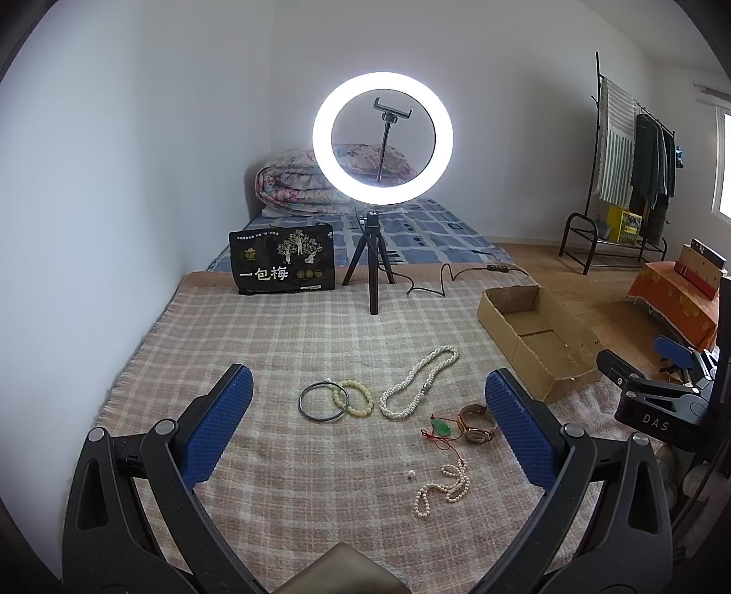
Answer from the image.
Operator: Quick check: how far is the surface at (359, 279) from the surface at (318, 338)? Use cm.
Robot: Around 23.6 centimeters.
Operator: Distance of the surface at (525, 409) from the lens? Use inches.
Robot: Depth: 3.0 inches.
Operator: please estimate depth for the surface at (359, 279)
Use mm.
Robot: I'd estimate 693 millimeters.
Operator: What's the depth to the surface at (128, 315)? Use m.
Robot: Maybe 0.402 meters.
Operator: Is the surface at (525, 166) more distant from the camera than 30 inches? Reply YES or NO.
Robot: YES
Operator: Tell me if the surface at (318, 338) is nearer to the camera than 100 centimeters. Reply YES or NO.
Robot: YES
